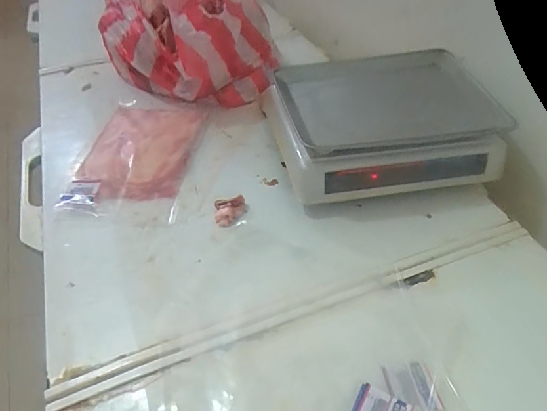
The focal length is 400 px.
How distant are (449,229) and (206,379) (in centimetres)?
39.2

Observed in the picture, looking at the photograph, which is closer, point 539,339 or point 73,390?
point 73,390

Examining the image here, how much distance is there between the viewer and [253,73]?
31.71 inches

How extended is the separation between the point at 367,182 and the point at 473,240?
0.551ft

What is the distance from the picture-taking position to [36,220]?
59.8cm

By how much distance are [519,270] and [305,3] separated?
33.13 inches

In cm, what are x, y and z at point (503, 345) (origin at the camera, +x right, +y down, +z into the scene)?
(26.3, 16.0, 46.0)

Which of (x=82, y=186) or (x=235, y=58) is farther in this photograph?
(x=235, y=58)

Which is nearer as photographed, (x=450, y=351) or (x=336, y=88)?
(x=450, y=351)

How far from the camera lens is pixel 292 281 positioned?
20.23 inches

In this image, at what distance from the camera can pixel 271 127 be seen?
73.6 cm

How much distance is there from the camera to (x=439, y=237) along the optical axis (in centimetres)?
57.2

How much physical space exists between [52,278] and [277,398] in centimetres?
33.0

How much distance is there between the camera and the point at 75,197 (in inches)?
23.38

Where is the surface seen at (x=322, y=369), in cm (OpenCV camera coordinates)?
(5.3, 17.7, 43.3)

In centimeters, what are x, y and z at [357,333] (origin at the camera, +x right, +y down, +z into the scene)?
(9.6, 14.6, 46.2)

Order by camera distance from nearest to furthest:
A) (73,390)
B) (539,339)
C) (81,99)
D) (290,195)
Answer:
(73,390)
(539,339)
(290,195)
(81,99)

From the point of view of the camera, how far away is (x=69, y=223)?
58.1cm

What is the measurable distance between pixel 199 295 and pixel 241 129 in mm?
370

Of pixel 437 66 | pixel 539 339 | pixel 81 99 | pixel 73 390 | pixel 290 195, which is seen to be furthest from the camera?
pixel 81 99

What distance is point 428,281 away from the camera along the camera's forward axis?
1.706ft

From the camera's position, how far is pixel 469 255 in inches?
21.75

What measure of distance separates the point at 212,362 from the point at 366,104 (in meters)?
0.44
